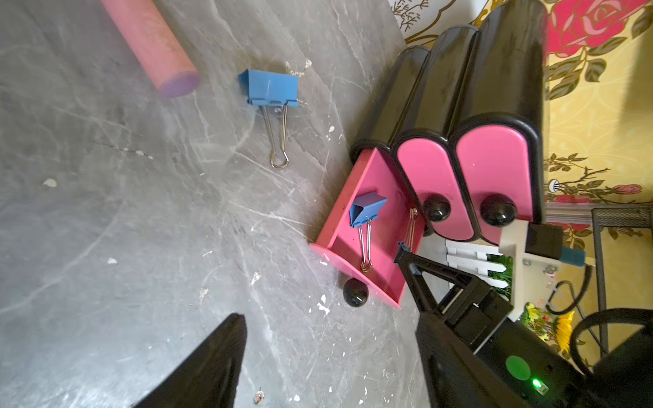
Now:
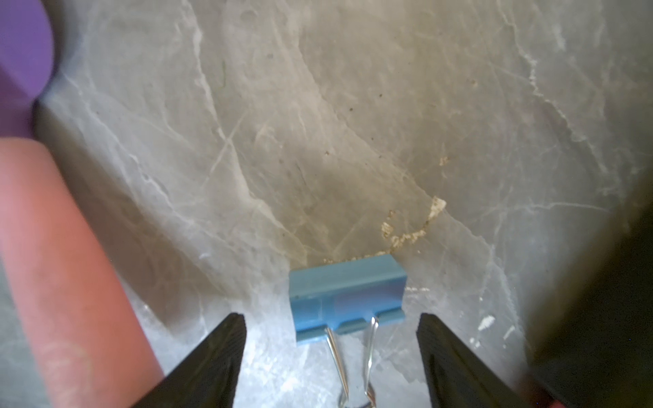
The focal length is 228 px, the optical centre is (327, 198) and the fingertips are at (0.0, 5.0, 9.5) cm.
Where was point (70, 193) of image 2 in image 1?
out of view
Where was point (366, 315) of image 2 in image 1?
[282, 100]
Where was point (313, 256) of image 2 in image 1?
[254, 65]
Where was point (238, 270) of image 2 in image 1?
[213, 56]
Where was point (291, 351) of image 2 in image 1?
[245, 117]
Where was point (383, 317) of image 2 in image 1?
[290, 103]
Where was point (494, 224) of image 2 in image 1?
[330, 81]
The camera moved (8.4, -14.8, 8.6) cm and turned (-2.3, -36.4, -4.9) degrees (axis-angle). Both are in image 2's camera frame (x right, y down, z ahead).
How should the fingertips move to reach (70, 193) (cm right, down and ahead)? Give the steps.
Match in image 1: out of view, so can't triangulate
Estimated depth ≈ 8.6 cm
Right of the camera = (x - centre x) × depth / focal length = (70 - 327) × 8.6 / 228 = -9.7 cm
Down from the camera = (y - centre y) × depth / focal length = (193 - 198) × 8.6 / 228 = -0.2 cm
Offset = (right, down, depth) - fingertips = (-9.7, -0.2, 8.6) - (0.0, 5.0, 9.5) = (-9.7, -5.2, -0.9) cm
Is that point where the fingertips would close? no
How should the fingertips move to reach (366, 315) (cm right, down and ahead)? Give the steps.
Match in image 1: (282, 100)
Lens distortion: small, but non-square pixels can throw off triangulation
Estimated depth ≈ 10.1 cm
Right of the camera ≈ 1.7 cm
Down from the camera ≈ 4.9 cm
Offset = (right, down, depth) - fingertips = (1.7, 4.9, 10.1) - (0.0, 5.0, 9.5) = (1.7, -0.1, 0.6) cm
Is that point where the fingertips would close? maybe
